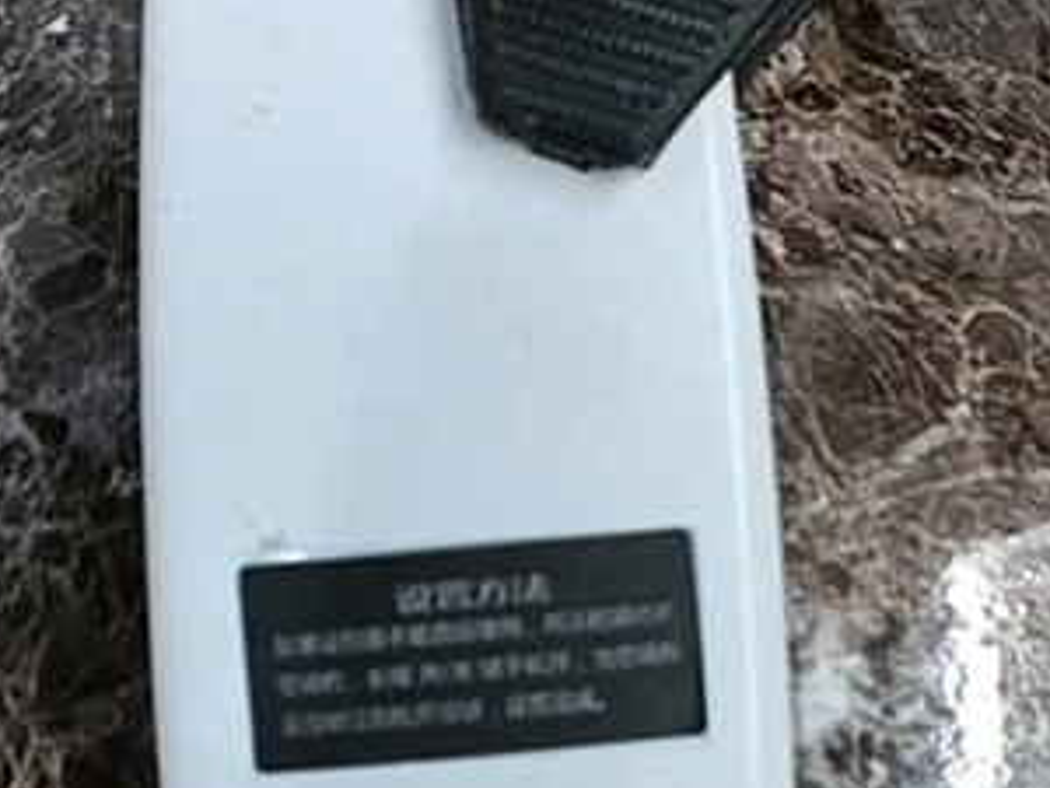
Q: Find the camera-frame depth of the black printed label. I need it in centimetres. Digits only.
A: 9.5
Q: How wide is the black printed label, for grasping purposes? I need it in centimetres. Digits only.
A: 1.6
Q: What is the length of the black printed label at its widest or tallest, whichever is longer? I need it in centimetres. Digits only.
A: 3.6
